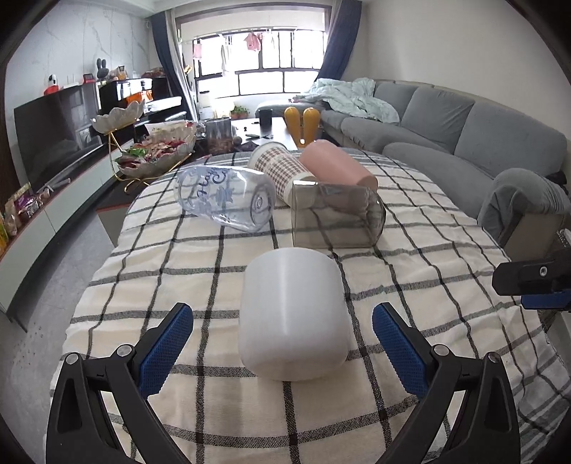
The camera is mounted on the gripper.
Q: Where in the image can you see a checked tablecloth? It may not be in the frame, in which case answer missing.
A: (214, 264)
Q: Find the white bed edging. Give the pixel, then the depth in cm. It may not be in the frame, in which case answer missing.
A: missing
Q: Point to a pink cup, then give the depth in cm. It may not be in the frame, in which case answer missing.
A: (337, 167), 26cm
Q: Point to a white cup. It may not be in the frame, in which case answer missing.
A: (293, 317)
